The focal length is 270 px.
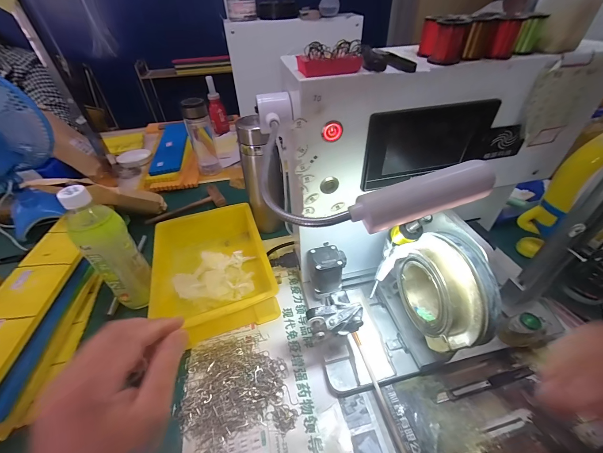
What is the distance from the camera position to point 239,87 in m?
0.706

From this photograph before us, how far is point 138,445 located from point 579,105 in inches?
19.45

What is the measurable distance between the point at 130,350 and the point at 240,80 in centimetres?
69.0

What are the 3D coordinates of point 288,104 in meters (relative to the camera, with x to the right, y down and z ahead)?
(-0.013, -0.121, 0.265)

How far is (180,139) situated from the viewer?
84.8cm

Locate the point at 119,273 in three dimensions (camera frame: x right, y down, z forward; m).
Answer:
(-0.272, 0.070, 0.400)

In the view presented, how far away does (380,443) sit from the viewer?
1.017 ft

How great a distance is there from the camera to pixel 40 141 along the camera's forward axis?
0.554 m

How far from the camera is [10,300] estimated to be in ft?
1.211

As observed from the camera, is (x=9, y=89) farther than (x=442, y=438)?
Yes

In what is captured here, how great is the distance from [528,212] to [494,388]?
31.8cm

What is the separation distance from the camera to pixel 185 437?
0.318m

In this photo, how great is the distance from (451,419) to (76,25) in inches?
40.60

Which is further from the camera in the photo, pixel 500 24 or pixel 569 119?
pixel 569 119

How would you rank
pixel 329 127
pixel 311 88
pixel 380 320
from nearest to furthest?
pixel 311 88
pixel 329 127
pixel 380 320

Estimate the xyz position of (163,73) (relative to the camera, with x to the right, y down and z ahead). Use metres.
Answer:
(-0.846, -0.941, 1.647)

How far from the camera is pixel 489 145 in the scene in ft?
0.999

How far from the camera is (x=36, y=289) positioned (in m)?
0.380

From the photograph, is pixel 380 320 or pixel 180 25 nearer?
pixel 380 320

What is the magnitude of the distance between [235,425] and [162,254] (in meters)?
0.284

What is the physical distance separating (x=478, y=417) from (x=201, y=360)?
0.365 m

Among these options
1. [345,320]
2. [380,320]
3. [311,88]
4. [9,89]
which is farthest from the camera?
[9,89]

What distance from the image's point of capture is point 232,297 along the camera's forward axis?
432mm
